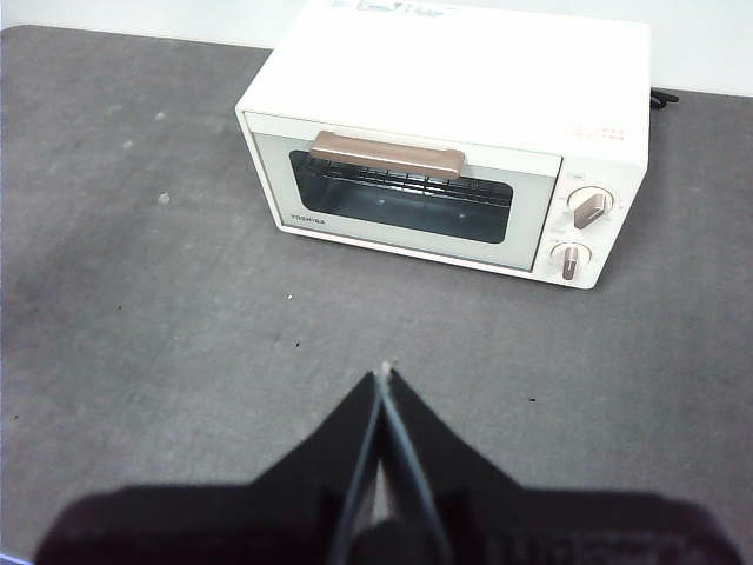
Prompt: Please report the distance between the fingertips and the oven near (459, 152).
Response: 352 mm

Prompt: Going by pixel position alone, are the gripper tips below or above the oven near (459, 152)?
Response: below

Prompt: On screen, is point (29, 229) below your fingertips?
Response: no

